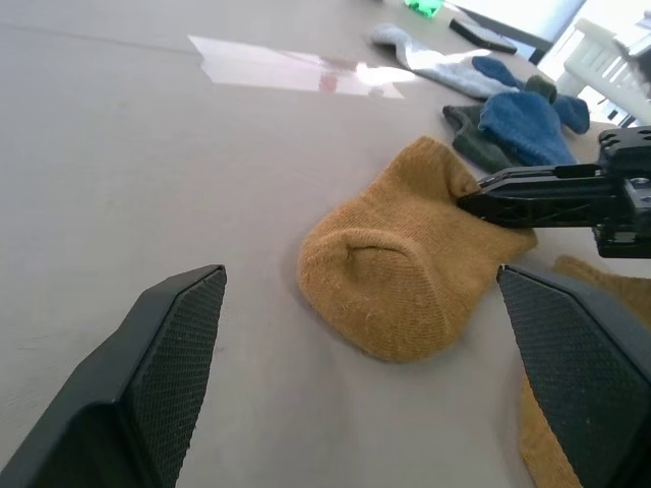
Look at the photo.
From this vantage point, how far off is the surface at (x=501, y=76)? Round it.
=> 48 cm
Find the distance between the surface at (x=310, y=153) and the camera. Round it.
=> 23 cm
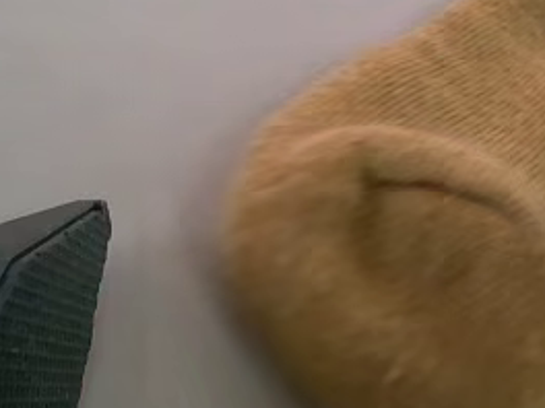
From this vantage point, how far off is the surface at (x=100, y=64)? Round it.
=> 13 cm
Find the distance between the surface at (x=250, y=308) and the camera. Round it.
=> 12 cm
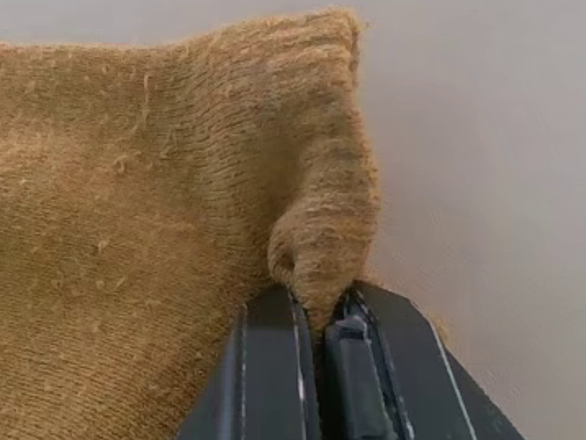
From this vantage point, how far off is the surface at (x=146, y=113)? Round it.
=> 11 cm
Find the distance between the surface at (x=275, y=300) and the camera. Round it.
=> 9 cm
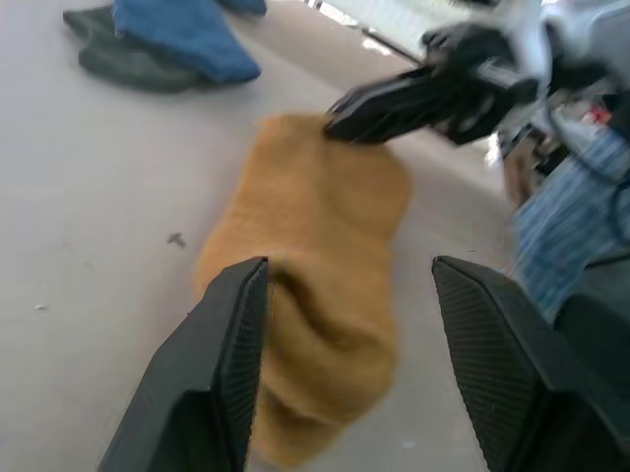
From this vantage point, how far off is the surface at (x=132, y=278)? Round it.
=> 14 cm
Find the distance between the surface at (x=43, y=364) and the camera. Round it.
=> 11 cm
